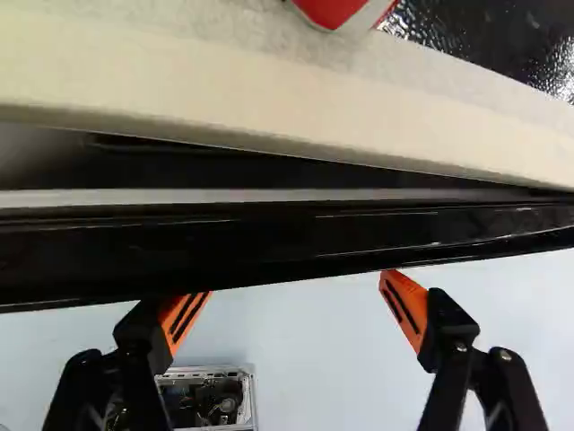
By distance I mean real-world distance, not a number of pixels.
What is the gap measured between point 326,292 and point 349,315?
171 mm

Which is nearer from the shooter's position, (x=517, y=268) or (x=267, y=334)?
(x=267, y=334)

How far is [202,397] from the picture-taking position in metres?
0.751

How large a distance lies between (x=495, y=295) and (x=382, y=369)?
0.809 meters

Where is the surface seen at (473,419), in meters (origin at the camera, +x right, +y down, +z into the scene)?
(0.987, 1.089, 1.136)

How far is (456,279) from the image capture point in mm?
1141

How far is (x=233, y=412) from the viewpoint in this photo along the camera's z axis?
2.414 ft

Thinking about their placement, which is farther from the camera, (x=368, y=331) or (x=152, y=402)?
(x=368, y=331)

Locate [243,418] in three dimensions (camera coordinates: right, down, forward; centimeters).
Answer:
(-18.2, 67.7, 73.1)

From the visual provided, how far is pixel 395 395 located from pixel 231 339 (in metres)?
0.921

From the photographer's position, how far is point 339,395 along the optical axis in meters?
1.015

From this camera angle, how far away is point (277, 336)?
918mm

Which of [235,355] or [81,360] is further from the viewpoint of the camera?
[235,355]

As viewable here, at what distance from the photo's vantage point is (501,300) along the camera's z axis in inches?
48.85

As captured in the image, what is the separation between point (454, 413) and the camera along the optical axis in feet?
0.254

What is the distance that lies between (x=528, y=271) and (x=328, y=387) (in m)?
1.399

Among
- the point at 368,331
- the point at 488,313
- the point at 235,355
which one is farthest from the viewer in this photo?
the point at 488,313

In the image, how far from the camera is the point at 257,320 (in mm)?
893

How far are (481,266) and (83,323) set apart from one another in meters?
1.834

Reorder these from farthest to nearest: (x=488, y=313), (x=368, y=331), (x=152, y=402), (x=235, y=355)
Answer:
(x=488, y=313) > (x=368, y=331) > (x=235, y=355) > (x=152, y=402)

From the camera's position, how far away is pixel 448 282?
1.130 meters

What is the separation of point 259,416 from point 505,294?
4.928 ft

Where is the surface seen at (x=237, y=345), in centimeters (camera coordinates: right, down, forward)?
(-24.2, 49.8, 87.7)
